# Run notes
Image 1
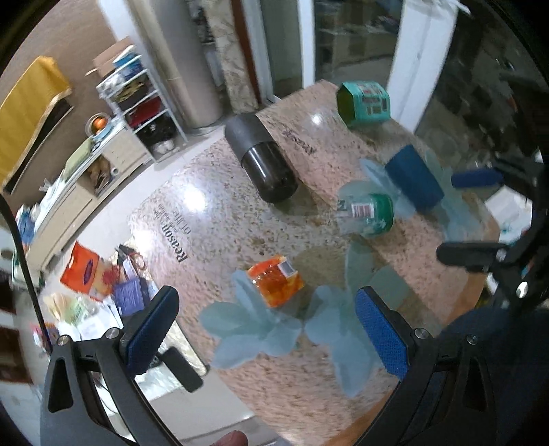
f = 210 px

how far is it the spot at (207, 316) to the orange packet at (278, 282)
The distance is about 14.1 cm.
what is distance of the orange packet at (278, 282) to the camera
Around 25.5 cm.
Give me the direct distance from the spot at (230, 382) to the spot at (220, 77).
They're about 192.8 cm apart.
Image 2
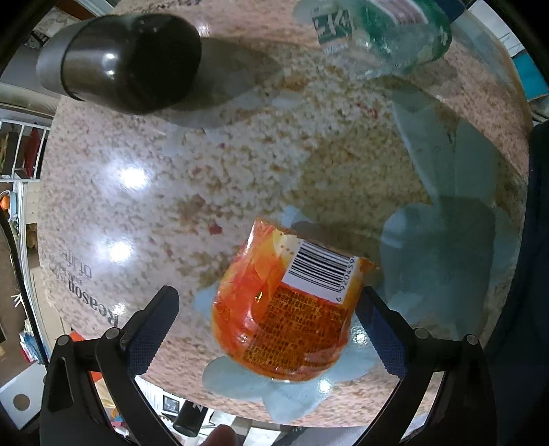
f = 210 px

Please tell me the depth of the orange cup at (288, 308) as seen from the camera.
Looks like 6.4 cm.
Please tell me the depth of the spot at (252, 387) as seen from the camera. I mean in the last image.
It's 13.9 cm away.
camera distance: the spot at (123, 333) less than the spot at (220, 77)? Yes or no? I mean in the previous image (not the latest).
Yes
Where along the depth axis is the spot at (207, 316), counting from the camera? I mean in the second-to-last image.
Roughly 30.4 cm.
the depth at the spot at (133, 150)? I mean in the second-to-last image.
Looks like 126.2 cm.
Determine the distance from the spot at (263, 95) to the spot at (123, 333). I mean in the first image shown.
Looks like 182.5 cm.
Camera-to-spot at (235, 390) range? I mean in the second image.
About 14.1 cm.
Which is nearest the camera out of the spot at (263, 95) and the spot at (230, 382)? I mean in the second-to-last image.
The spot at (230, 382) sits closer.
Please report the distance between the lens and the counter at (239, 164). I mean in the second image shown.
Looks like 11.8 cm.
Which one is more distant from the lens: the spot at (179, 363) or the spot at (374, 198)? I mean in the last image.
the spot at (179, 363)
